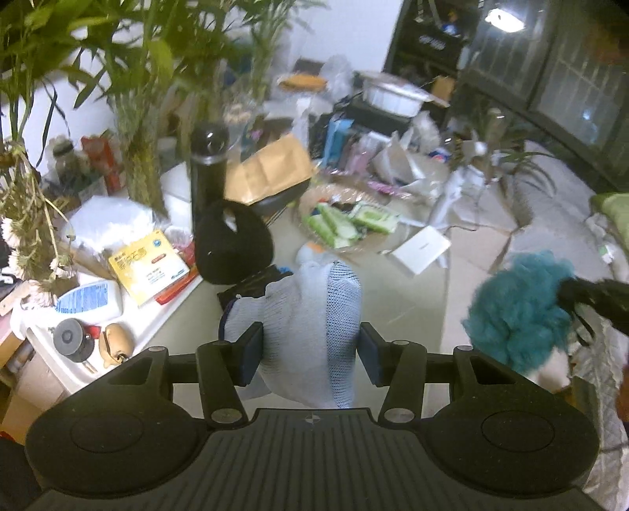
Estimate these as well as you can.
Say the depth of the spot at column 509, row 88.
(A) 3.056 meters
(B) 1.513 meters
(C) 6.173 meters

B

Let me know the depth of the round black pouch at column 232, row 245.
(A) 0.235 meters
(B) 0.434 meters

B

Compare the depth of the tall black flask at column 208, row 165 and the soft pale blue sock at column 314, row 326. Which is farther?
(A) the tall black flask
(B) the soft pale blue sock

A

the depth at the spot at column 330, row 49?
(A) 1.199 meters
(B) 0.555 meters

A

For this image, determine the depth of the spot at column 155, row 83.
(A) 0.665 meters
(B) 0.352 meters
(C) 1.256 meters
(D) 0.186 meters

B

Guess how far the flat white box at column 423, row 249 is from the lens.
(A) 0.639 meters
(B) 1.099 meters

A

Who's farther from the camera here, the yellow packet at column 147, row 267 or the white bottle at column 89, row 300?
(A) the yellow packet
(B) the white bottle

A

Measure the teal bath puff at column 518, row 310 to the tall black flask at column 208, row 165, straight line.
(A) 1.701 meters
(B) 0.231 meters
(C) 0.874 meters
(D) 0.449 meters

D

